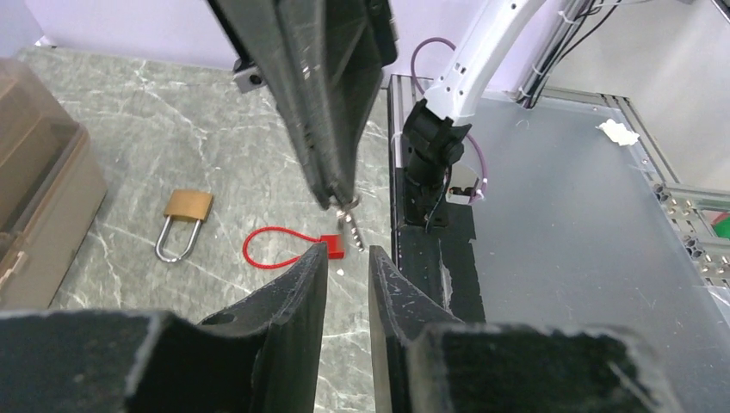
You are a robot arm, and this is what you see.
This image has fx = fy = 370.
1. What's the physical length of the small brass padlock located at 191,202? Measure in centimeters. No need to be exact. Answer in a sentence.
At full length, the small brass padlock located at 191,202 measures close to 11 cm.
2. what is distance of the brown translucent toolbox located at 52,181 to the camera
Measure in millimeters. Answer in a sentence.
The estimated depth of the brown translucent toolbox located at 52,181 from the camera is 408 mm.
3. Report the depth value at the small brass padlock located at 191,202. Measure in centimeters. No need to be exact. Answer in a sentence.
From the lens, the small brass padlock located at 191,202 is about 53 cm away.
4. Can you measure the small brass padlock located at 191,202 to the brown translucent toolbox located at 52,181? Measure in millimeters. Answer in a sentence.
The 3D distance between the small brass padlock located at 191,202 and the brown translucent toolbox located at 52,181 comes to 161 mm.
